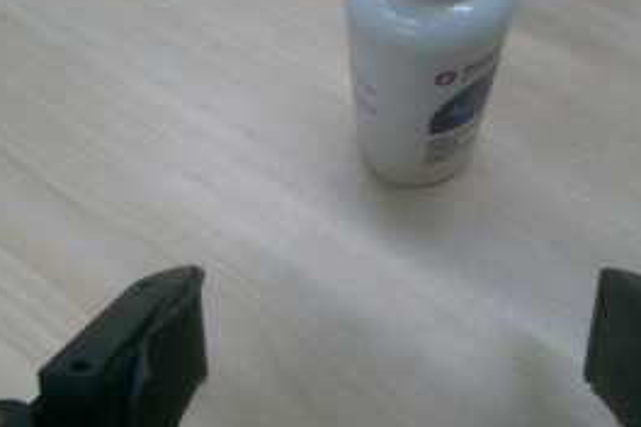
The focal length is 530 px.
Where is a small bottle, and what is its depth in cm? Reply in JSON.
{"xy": [428, 13], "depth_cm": 8.4}
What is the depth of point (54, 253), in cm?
14.0
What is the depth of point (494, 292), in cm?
12.8
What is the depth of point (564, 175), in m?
0.136
